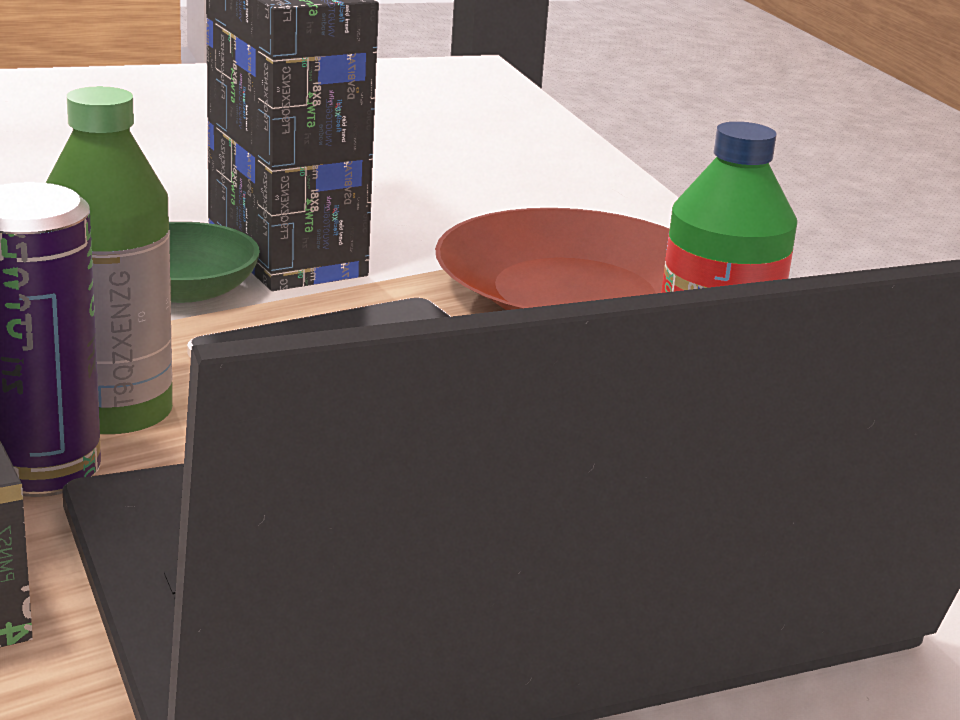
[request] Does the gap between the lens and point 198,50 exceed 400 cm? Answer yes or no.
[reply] no
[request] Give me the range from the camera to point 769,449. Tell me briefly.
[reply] 52.4 cm.
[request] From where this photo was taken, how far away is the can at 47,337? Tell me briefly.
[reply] 68.0 cm or so.
